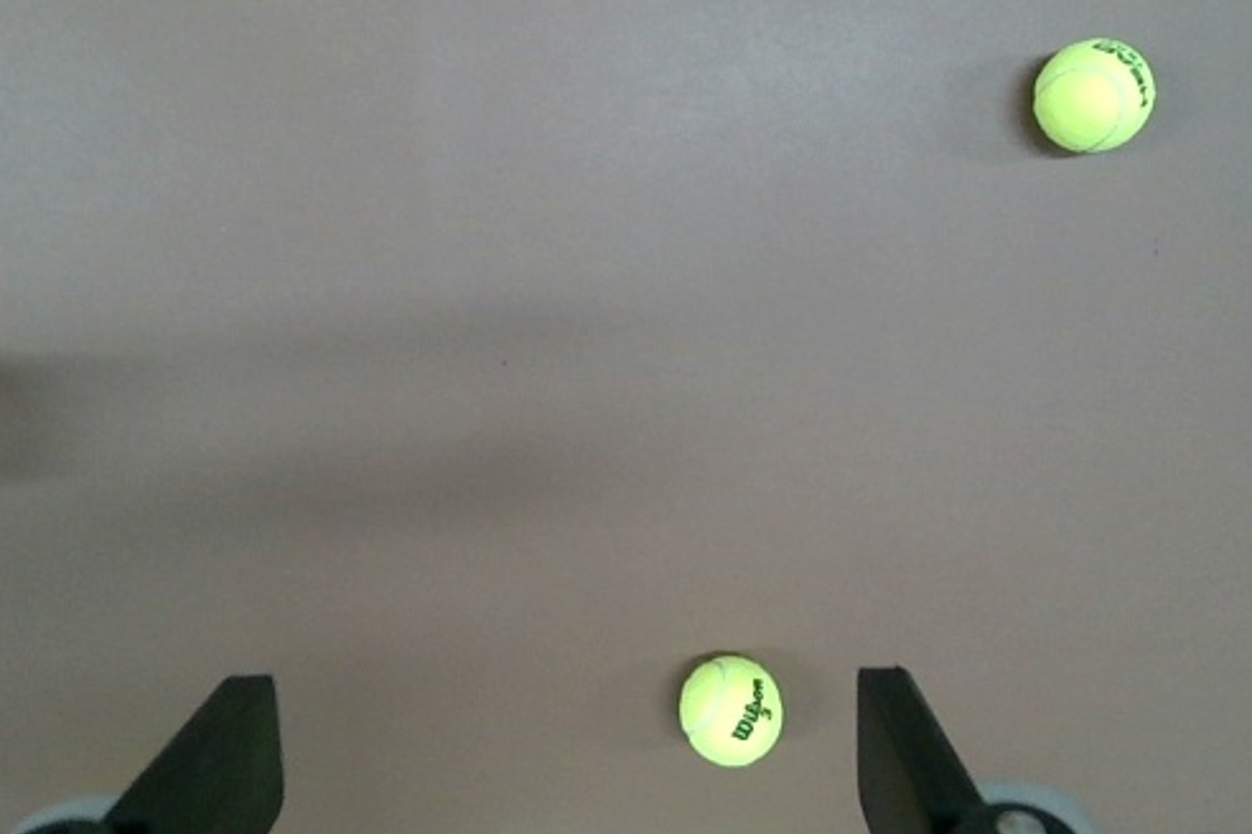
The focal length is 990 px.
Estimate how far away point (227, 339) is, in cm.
64.9
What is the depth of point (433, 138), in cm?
62.8
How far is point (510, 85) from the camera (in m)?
0.62
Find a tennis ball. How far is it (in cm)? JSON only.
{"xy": [1095, 87], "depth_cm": 57.2}
